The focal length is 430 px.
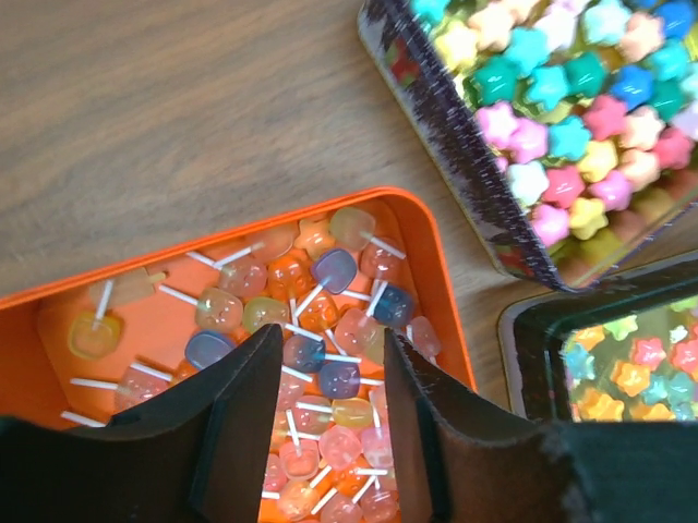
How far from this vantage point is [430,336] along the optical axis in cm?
22.2

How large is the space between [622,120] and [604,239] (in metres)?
0.065

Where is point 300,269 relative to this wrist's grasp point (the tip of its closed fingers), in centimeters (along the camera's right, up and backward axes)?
(-2.0, 2.2, -6.8)

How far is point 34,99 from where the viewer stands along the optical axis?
190 millimetres

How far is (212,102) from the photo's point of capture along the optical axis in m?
0.205

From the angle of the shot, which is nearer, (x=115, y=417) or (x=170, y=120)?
(x=115, y=417)

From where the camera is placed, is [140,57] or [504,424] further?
[140,57]

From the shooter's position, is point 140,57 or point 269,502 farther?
point 269,502

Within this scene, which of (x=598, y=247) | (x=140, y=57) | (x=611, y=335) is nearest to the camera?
(x=140, y=57)

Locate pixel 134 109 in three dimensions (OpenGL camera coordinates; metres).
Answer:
(-0.104, 0.073, -0.199)

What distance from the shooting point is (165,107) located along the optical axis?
201 millimetres

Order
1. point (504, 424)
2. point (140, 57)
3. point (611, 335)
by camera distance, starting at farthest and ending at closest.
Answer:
1. point (611, 335)
2. point (140, 57)
3. point (504, 424)

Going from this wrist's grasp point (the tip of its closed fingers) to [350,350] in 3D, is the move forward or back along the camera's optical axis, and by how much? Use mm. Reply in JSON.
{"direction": "forward", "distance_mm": 76}

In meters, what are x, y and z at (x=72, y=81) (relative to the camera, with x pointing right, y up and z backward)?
(-0.130, 0.084, -0.192)

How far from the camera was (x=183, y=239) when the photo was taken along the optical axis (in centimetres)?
20.9

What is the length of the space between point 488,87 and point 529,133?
0.105 feet

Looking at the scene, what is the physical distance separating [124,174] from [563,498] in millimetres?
220

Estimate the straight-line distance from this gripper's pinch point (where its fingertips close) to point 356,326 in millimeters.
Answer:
75

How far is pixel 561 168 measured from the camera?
0.231m

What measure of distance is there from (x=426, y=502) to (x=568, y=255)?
8.05 inches

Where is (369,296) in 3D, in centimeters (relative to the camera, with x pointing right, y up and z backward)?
(0.7, -1.7, -22.4)

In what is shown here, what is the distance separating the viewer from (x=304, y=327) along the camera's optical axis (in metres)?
0.218

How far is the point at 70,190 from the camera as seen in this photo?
19.7 centimetres

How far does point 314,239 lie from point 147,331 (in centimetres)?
9.3

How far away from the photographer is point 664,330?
0.264m

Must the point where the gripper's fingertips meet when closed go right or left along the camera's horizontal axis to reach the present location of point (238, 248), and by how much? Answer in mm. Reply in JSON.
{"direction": "left", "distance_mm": 50}

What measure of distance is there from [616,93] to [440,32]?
0.106 m
